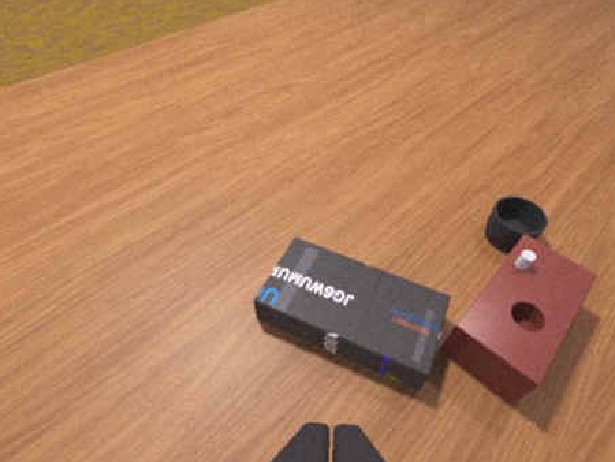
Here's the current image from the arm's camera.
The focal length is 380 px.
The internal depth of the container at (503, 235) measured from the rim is 1.8 centimetres.
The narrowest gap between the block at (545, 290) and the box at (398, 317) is 0.5 centimetres.
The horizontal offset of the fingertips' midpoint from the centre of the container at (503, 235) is 20.9 centimetres.
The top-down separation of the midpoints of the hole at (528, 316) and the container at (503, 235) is 8.7 centimetres.
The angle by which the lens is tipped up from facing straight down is 40°.
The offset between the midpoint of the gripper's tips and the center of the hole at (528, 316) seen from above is 13.3 centimetres.
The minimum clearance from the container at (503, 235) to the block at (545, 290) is 0.8 centimetres.
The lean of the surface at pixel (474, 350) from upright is 0°.
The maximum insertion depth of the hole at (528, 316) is 1.3 centimetres.
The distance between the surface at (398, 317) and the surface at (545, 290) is 8.5 centimetres.
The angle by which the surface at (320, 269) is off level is 0°.
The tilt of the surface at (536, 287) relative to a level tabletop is 0°.
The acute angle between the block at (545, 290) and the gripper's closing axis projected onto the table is 51°.
